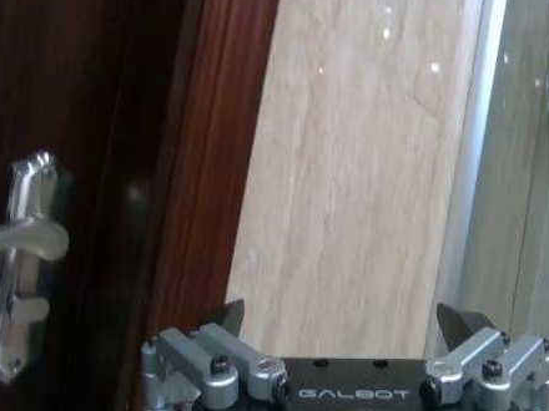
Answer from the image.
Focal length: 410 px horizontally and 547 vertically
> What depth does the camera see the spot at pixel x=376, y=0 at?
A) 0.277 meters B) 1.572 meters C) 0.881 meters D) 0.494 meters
D
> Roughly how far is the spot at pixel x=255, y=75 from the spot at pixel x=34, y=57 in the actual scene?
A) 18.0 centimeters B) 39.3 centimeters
A
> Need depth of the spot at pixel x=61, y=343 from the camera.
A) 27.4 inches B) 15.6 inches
B
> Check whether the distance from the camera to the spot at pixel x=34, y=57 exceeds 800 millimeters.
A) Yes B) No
B
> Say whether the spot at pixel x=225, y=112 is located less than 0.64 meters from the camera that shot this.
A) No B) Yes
B
